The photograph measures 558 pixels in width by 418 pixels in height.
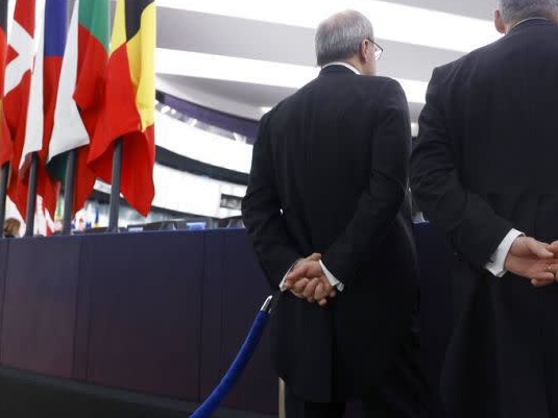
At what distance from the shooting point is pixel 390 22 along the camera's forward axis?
6886 millimetres

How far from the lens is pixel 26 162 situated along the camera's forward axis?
11.4 ft

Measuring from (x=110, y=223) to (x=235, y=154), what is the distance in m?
8.80

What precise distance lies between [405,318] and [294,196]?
0.44 m

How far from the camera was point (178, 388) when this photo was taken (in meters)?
2.17

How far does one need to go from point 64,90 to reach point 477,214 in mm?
2749

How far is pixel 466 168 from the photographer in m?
1.13

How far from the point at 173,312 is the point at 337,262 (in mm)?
1202

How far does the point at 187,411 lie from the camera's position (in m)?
2.11

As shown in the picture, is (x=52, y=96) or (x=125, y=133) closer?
(x=125, y=133)

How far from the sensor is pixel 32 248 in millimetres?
2836

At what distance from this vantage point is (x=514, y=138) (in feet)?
3.43

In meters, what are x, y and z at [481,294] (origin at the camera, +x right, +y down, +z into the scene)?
(0.42, 0.18, 1.05)

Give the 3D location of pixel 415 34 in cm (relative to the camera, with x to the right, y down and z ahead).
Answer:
(192, -245, 717)

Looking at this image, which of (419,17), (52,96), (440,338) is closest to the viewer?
(440,338)

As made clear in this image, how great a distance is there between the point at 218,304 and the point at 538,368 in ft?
4.54

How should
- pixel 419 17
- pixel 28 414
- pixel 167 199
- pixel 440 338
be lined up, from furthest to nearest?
1. pixel 167 199
2. pixel 419 17
3. pixel 28 414
4. pixel 440 338

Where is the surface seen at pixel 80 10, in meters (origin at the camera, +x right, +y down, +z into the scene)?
(-1.19, -1.19, 3.11)

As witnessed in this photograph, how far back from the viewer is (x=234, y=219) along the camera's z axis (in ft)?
7.81

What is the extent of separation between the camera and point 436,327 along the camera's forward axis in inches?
68.3

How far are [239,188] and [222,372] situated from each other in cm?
1100

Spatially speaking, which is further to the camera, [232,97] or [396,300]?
[232,97]

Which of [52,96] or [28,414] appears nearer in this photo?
[28,414]
